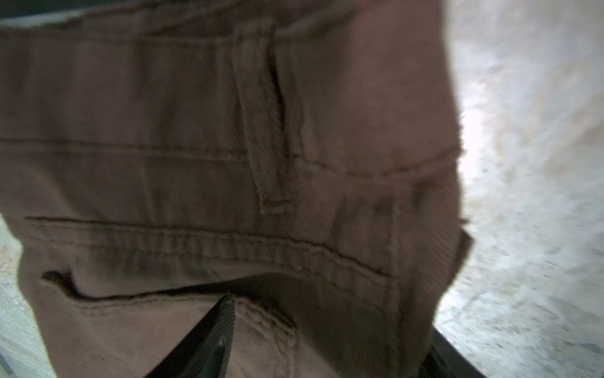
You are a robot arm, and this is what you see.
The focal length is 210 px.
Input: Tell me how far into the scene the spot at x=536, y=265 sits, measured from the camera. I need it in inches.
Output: 3.7
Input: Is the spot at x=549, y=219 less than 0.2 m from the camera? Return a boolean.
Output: True
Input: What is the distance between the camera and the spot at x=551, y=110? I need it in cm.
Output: 7.5
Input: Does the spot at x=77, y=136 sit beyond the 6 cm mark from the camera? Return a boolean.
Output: True
